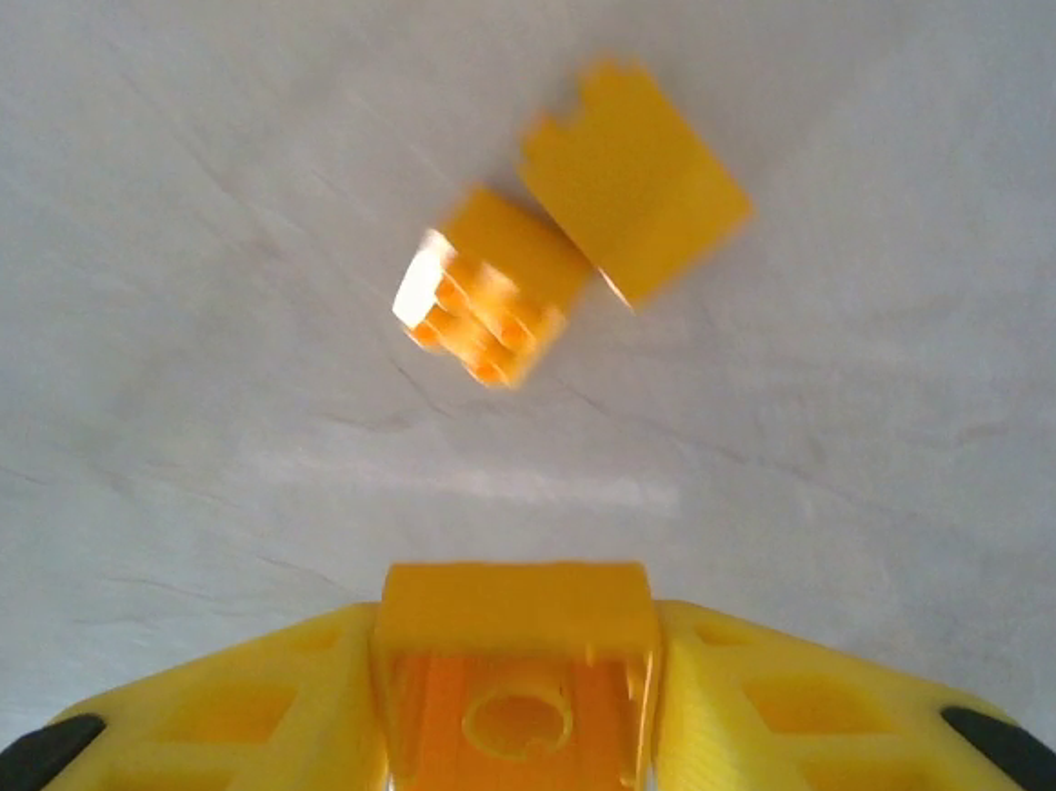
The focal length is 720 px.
Would you mind estimating how wide the yellow lego near <489, 286> is (centimeters)? Leave out the unit.
3.4

